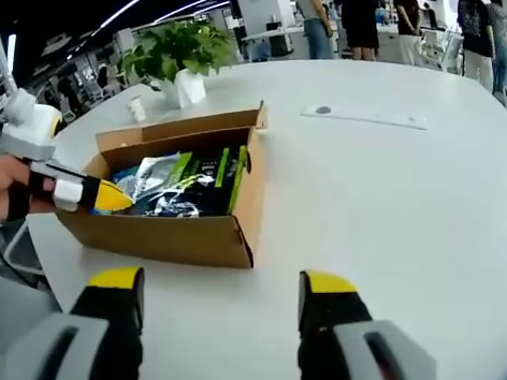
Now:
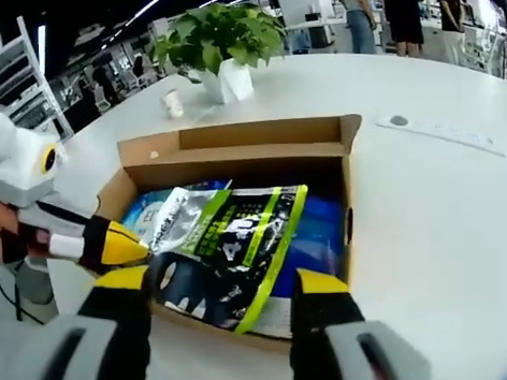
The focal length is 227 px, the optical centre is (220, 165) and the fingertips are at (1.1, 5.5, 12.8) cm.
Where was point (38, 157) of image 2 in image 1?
[50, 122]
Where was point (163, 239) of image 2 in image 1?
[143, 189]
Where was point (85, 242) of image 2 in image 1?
[83, 188]
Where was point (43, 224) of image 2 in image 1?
[51, 174]
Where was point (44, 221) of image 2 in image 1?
[51, 172]
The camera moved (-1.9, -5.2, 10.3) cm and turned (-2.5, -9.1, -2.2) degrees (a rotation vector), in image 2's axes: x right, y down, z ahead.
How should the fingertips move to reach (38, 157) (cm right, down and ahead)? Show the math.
In image 1: (50, 122)
Lens distortion: too large to triangulate
Depth ~ 15.0 cm
Right of the camera ~ -15.9 cm
Down from the camera ~ -0.7 cm
Offset = (right, down, depth) - fingertips = (-15.9, -0.7, 15.0) - (1.1, 5.5, 12.8) = (-17.0, -6.2, 2.2) cm
Between the fingers? no
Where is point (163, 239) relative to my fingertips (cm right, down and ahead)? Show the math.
In image 1: (143, 189)
Lens distortion: small
Corrected for the turn = (143, 189) rotated by (2.5, 9.1, 2.2) degrees = (181, 176)
Parallax in y = 176 - 239 = -63 px
Pixels from centre = 176 - 165 = 11 px
Depth = (focal length * move down - pixels from centre * move ahead) / parallax = (227 * (-5.2) - 11 * 10.3) / (-63) = (-1180.4 - 113.3) / (-63) = -1293.7 / (-63) = 20.5 cm
Right of the camera ~ -5.4 cm
Down from the camera ~ 7.2 cm
Offset = (right, down, depth) - fingertips = (-5.4, 7.2, 20.5) - (1.1, 5.5, 12.8) = (-6.5, 1.7, 7.7) cm
Between the fingers? no
